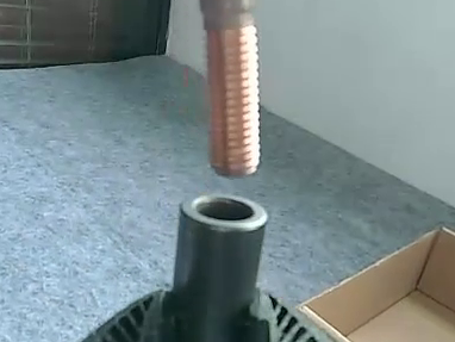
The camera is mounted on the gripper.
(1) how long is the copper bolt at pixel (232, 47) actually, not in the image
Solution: roughly 0.025 meters
